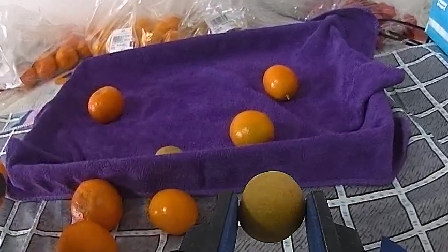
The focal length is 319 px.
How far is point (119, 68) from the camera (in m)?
0.364
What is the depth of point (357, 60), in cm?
28.1
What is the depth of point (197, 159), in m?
0.209
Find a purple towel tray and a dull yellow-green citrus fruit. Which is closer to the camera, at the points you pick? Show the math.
Purple towel tray: pixel (183, 176), depth ≈ 21.4 cm
Dull yellow-green citrus fruit: pixel (273, 205), depth ≈ 10.6 cm
Compare the depths: 10.6 < 21.4
Closer to the camera: dull yellow-green citrus fruit
